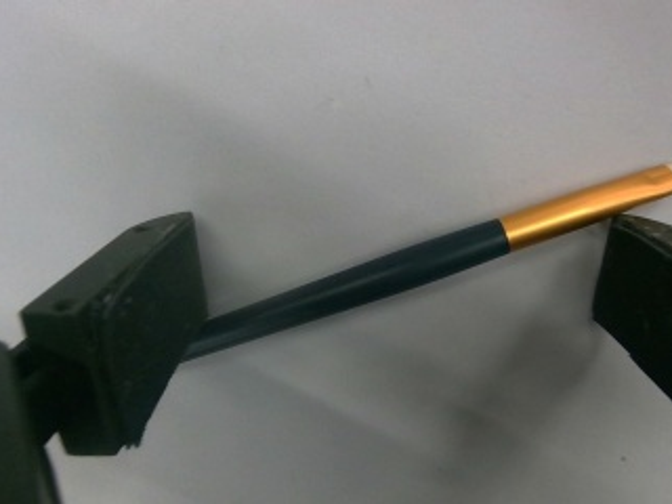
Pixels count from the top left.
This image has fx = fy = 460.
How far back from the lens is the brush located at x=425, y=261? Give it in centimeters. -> 8.8
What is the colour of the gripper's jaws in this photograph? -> The gripper's jaws are black.
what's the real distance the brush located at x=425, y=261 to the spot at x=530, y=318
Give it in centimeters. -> 2.8
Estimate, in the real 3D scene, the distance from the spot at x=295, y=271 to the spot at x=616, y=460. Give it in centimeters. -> 8.4
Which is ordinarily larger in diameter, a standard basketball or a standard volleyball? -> A standard basketball is larger in diameter than a standard volleyball.
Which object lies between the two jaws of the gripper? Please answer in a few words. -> A slender, brush-like handle
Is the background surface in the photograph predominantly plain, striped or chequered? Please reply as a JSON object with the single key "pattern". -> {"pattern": "plain"}
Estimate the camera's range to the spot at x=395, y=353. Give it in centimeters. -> 9.8
